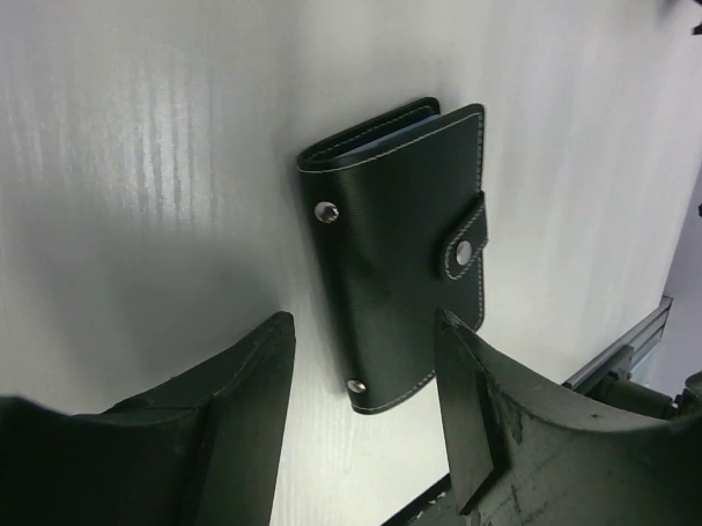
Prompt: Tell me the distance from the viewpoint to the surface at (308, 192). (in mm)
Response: ~137 mm

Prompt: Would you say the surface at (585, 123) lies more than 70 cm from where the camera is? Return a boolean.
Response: false

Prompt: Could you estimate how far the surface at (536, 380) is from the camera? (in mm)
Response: ~88 mm

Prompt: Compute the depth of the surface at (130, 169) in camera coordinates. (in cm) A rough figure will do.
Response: ~11 cm

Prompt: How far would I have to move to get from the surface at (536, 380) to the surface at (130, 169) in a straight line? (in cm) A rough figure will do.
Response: ~10 cm

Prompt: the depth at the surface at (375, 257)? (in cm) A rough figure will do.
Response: ~15 cm

